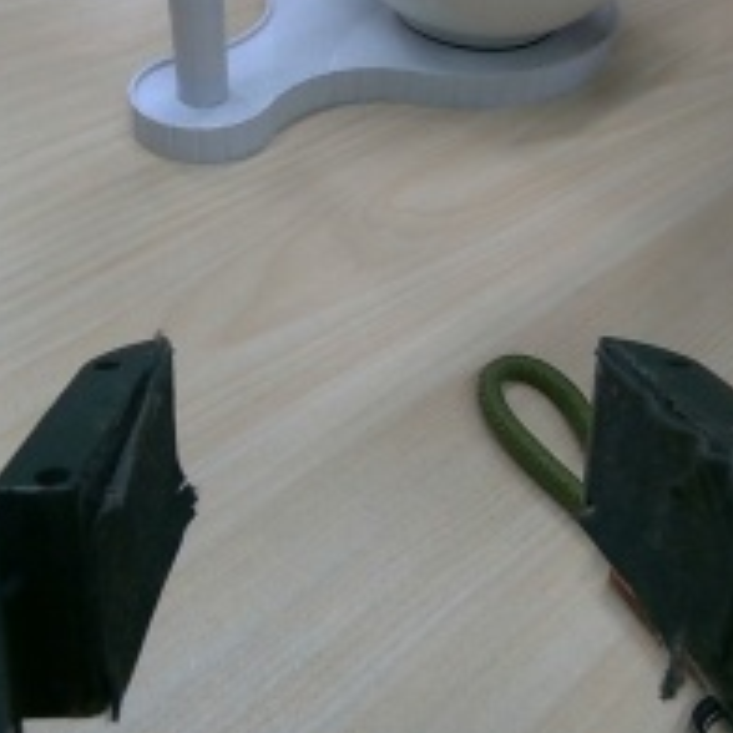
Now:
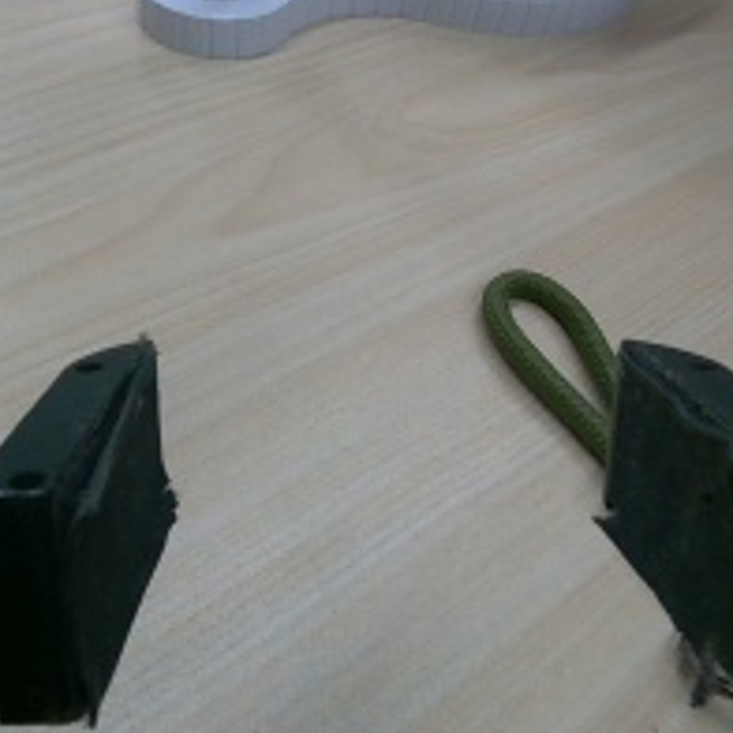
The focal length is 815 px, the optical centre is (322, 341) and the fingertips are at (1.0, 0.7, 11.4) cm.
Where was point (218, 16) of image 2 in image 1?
[206, 125]
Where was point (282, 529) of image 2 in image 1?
[301, 637]
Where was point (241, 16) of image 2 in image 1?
[228, 122]
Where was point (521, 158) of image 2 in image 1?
[507, 235]
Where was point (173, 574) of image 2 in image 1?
[201, 691]
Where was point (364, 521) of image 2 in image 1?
[379, 622]
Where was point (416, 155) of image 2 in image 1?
[406, 241]
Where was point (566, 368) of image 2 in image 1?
[561, 450]
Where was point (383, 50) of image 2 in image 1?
[366, 137]
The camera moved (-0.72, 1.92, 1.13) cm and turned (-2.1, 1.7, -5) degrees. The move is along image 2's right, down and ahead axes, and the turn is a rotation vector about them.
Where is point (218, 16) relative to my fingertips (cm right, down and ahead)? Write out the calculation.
Match in image 1: (206, 125)
Lens distortion: small
Corrected for the turn = (206, 125) rotated by (2.1, -1.7, 5) degrees = (201, 81)
Parallax in y = 81 - 16 = 65 px
Pixels from centre = 81 - 341 = -260 px
Depth = (focal length × move down - pixels from centre × move ahead) / parallax = (815 × 1.92 - (-260) × 1.13) / 65 = (1564.8 - (-293.8)) / 65 = 1858.6 / 65 = 28.6 cm
Right of the camera = (x - centre x) × depth / focal length = (218 - 322) × 28.6 / 815 = -3.6 cm
Down from the camera = (y - centre y) × depth / focal length = (16 - 341) × 28.6 / 815 = -11.4 cm
Offset = (right, down, depth) - fingertips = (-3.6, -11.4, 28.6) - (1.0, 0.7, 11.4) = (-4.6, -12.1, 17.2) cm
Would the fingertips close on that exact spot? no
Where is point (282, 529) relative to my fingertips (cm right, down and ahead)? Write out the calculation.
Match in image 1: (301, 637)
Lens distortion: small
Corrected for the turn = (301, 637) rotated by (2.1, -1.7, 5) degrees = (253, 600)
Parallax in y = 600 - 529 = 71 px
Pixels from centre = 600 - 341 = 259 px
Depth = (focal length × move down - pixels from centre × move ahead) / parallax = (815 × 1.92 - 259 × 1.13) / 71 = (1564.8 - 292.67) / 71 = 1272.13 / 71 = 17.9 cm
Right of the camera = (x - centre x) × depth / focal length = (282 - 322) × 17.9 / 815 = -0.9 cm
Down from the camera = (y - centre y) × depth / focal length = (529 - 341) × 17.9 / 815 = 4.1 cm
Offset = (right, down, depth) - fingertips = (-0.9, 4.1, 17.9) - (1.0, 0.7, 11.4) = (-1.9, 3.4, 6.5) cm
Would the fingertips close on that exact spot? no
